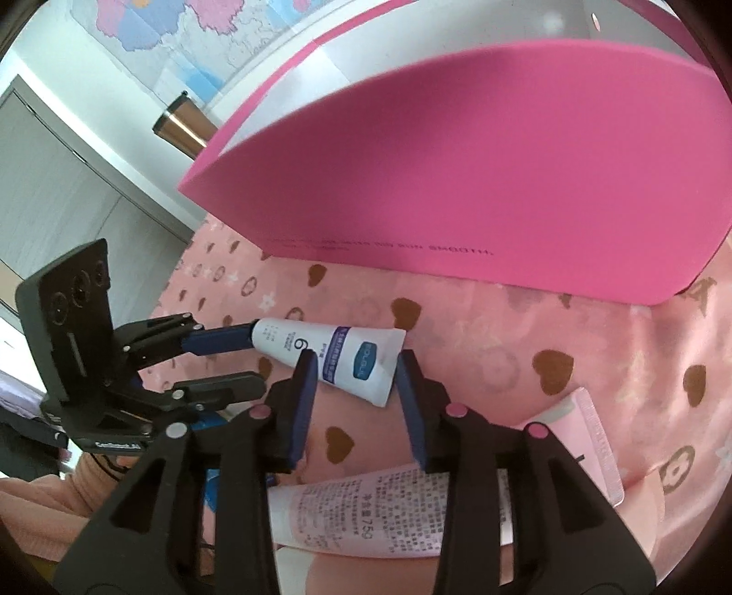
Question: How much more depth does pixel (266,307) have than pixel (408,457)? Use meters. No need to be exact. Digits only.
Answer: 0.11

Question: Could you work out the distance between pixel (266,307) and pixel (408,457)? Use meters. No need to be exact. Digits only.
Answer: 0.15

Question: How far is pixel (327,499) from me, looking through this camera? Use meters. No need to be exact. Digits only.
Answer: 0.09

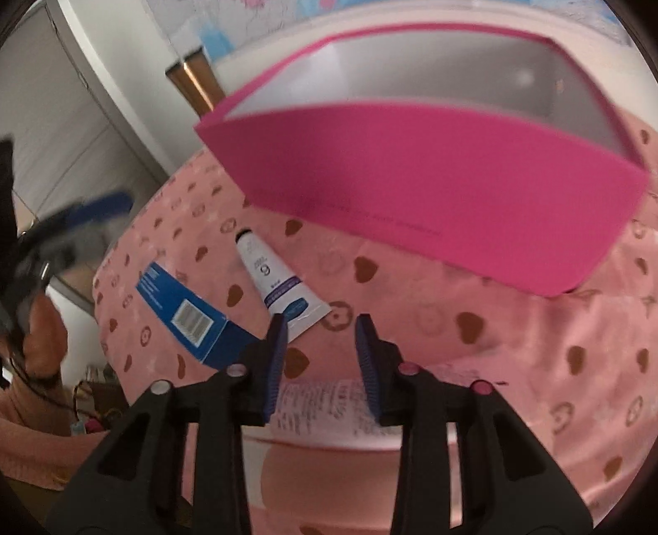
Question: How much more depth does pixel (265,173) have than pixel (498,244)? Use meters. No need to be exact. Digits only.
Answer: 0.07

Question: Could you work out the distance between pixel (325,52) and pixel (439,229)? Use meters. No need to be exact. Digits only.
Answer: 0.30

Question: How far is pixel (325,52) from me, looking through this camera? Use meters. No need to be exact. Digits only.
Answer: 0.25

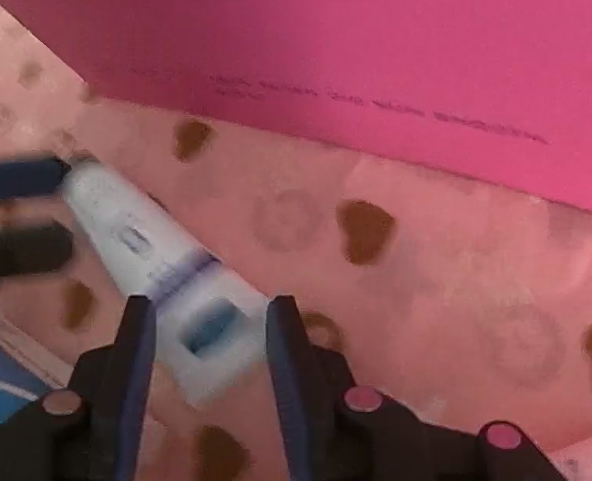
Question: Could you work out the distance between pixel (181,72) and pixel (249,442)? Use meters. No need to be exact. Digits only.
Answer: 0.12

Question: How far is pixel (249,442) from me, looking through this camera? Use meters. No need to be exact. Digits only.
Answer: 0.12

